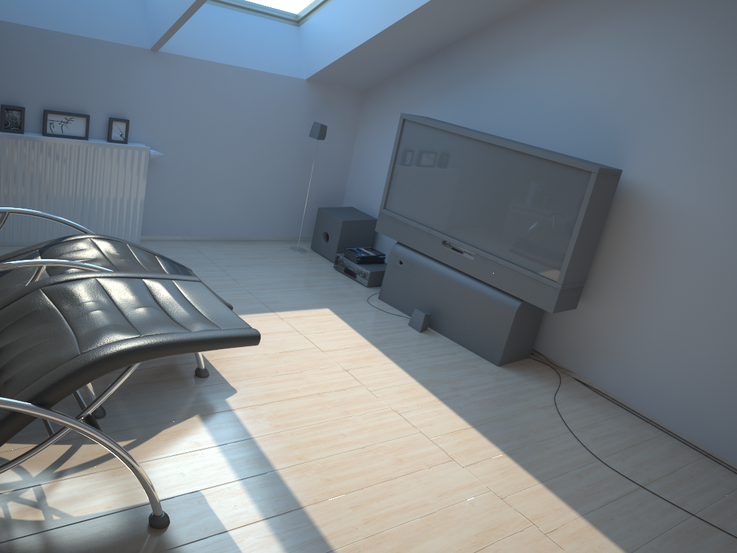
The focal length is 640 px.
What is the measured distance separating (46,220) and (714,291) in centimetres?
447

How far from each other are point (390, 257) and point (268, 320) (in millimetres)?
1222

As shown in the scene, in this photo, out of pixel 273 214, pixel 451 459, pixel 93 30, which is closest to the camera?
pixel 451 459

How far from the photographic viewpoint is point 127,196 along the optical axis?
194 inches

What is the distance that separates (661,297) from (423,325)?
5.22 feet

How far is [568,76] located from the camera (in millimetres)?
4385

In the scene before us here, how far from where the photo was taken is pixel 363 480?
9.29ft

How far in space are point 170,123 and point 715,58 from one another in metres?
3.82

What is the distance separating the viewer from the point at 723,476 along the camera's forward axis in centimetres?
356

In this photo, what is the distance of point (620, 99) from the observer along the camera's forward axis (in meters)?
4.10

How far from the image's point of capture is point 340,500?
267 centimetres

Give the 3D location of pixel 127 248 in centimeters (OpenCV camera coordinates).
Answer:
(-133, -16, 352)

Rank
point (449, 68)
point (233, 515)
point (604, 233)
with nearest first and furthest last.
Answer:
point (233, 515) < point (604, 233) < point (449, 68)

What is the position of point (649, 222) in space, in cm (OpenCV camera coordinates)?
(175, -34, 398)

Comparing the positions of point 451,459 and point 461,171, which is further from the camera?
point 461,171

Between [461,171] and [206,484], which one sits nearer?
[206,484]

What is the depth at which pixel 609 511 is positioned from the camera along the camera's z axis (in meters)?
3.00

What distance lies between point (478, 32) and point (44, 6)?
3128mm

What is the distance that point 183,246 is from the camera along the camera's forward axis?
5.35 metres

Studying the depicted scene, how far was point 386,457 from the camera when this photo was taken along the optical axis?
304cm

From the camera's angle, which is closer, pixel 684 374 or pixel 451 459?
pixel 451 459

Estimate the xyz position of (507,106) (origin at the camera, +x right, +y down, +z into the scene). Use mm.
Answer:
(1046, -1278, 4793)

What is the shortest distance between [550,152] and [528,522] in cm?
238
